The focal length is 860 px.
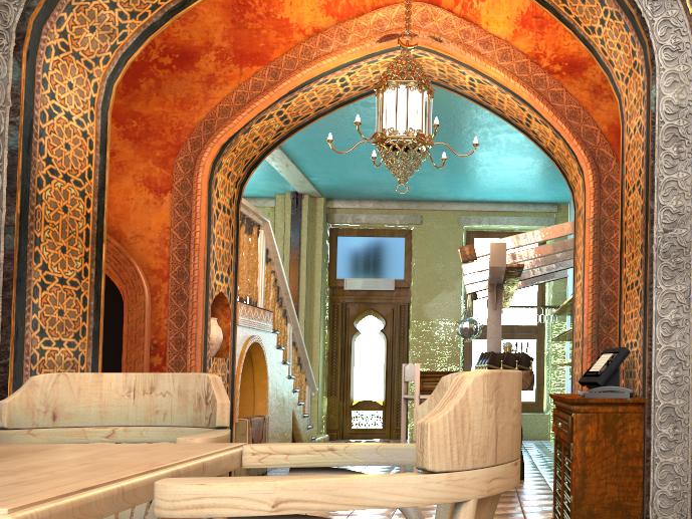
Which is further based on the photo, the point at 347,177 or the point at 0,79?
the point at 347,177

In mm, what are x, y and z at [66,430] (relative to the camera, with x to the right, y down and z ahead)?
(-808, 521, 2809)

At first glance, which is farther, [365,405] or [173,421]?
[365,405]

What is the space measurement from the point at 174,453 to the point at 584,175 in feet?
22.8

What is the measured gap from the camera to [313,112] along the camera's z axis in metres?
9.55

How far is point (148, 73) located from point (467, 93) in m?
3.09

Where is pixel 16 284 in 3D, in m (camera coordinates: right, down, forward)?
(-1.78, 0.17, 5.39)

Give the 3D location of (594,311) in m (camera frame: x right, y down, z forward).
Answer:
(2.31, 0.47, 7.85)

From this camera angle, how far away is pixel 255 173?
580 inches

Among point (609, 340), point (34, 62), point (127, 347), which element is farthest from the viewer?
point (127, 347)

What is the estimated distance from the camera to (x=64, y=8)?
5.78 metres

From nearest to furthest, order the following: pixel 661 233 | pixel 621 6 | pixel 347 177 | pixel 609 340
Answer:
pixel 661 233, pixel 621 6, pixel 609 340, pixel 347 177

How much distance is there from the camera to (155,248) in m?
8.65

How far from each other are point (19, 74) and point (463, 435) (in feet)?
15.7

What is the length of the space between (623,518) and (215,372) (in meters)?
5.05

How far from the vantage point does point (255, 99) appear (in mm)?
8619

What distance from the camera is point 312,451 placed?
195 centimetres

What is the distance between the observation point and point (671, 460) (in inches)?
179

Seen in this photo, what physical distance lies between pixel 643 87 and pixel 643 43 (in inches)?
10.9

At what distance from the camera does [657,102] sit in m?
4.85

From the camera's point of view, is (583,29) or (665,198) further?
(583,29)

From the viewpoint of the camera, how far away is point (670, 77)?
4839 mm

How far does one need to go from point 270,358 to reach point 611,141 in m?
5.10
